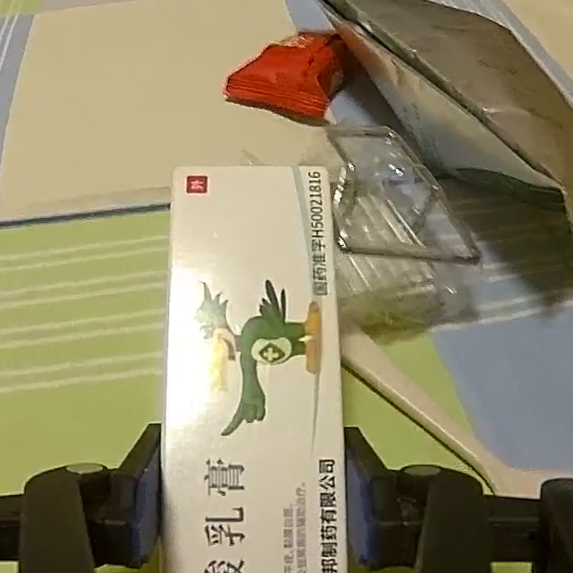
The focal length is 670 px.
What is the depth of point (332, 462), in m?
0.132
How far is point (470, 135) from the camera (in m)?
0.214
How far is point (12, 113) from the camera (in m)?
0.283
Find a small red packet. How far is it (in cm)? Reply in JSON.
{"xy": [296, 75], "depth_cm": 27.8}
